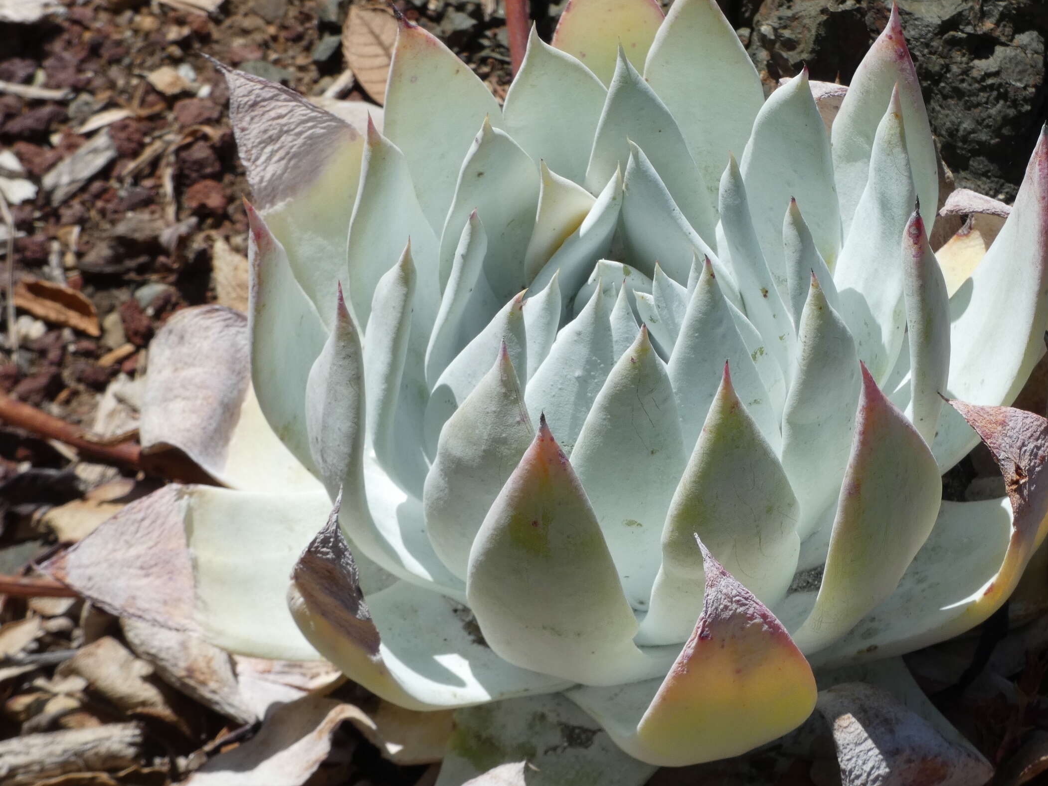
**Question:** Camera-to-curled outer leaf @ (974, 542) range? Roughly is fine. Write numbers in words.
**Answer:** Fifty-one centimetres

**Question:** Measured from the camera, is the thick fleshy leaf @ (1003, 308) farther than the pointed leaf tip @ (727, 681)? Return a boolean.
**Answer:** True

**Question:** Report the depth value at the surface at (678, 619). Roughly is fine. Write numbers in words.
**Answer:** Forty-eight centimetres

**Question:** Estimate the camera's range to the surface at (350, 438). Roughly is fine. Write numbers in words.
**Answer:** Forty-seven centimetres

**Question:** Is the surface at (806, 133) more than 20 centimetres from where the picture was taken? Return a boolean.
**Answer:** True

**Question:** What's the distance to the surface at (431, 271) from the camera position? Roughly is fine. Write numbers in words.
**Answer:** Fifty-six centimetres

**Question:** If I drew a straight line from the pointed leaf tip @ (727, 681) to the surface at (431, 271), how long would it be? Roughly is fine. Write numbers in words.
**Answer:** Nineteen centimetres

